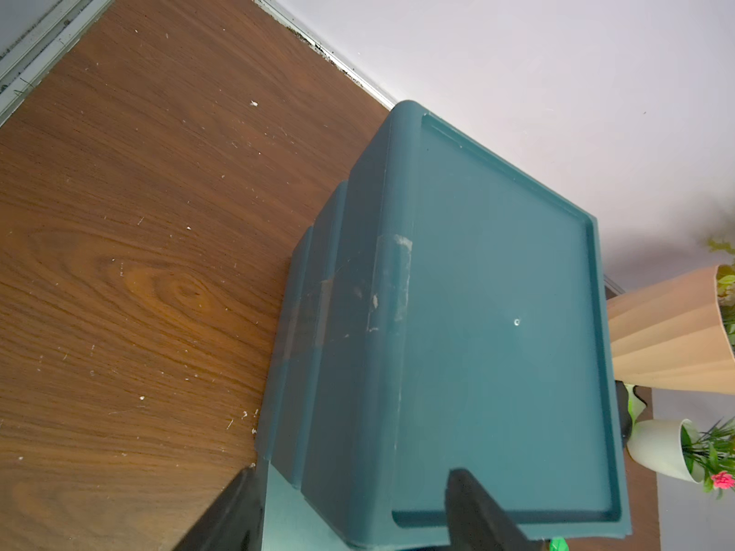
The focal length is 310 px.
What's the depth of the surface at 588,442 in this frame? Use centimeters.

19

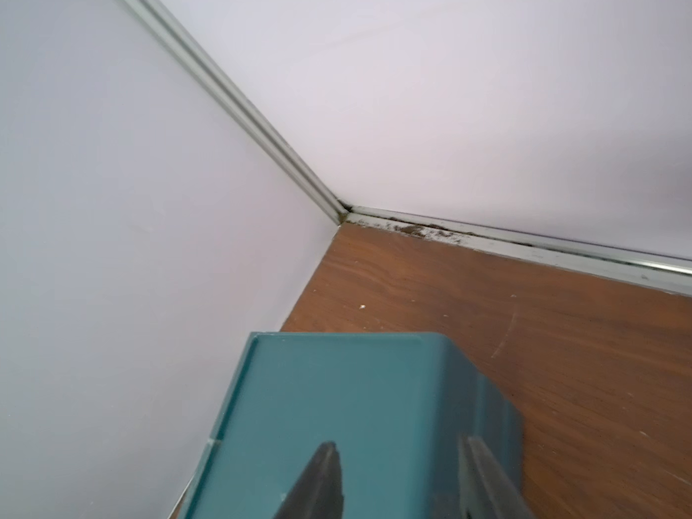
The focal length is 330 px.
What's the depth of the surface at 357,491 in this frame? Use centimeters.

18

